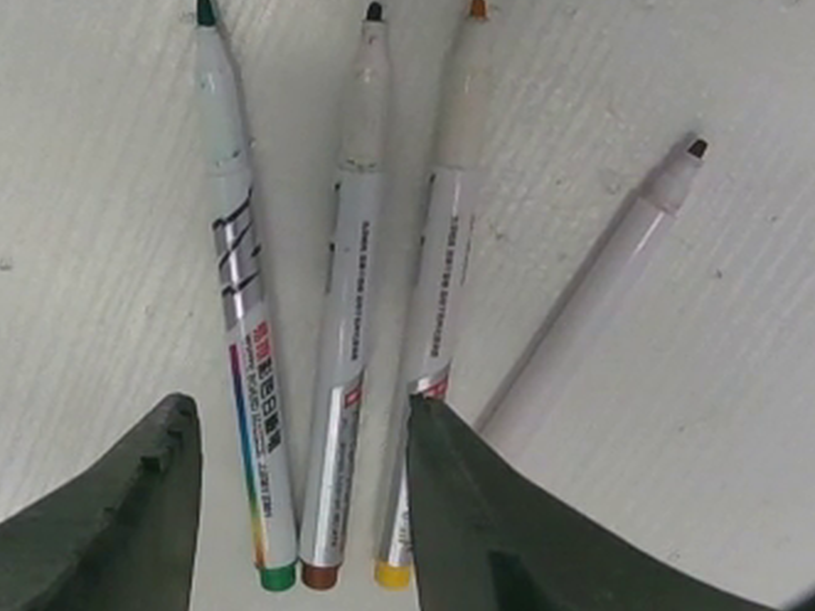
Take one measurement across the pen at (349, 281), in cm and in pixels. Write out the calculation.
Actual span: about 13.2 cm
Endpoints: (320, 590), (377, 4)
Span in the image = sqrt((377 - 320)^2 + (590 - 4)^2) = 589 px
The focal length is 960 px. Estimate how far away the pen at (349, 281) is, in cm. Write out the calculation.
Depth = focal length * actual span / span in the image = 960 * 13.2 / 589 = 21.5 cm
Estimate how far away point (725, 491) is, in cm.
22.0
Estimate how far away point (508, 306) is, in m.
0.21
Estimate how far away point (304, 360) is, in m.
0.22
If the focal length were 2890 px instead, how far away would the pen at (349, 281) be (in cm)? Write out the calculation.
Depth = focal length * actual span / span in the image = 2890 * 13.2 / 589 = 64.8 cm
